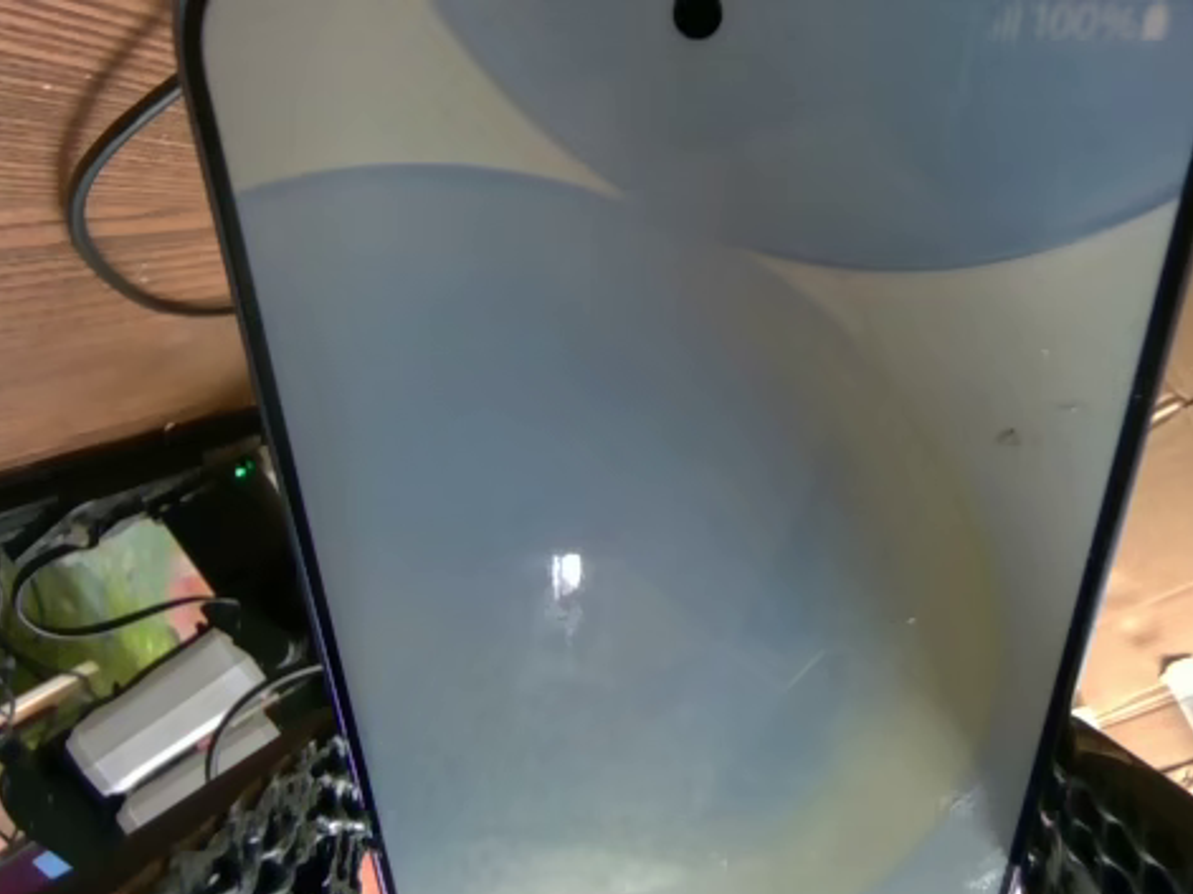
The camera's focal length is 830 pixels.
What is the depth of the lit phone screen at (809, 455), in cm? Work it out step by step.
Real span: about 7.5 cm
Opposite edges: (279, 455), (1141, 455)
Span in the image = 1141 - 279 = 862 px
Depth = focal length * real span / span in the image = 830 * 7.5 / 862 = 7.2 cm
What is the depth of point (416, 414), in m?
0.070
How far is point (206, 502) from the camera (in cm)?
46.9
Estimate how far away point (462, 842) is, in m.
0.091
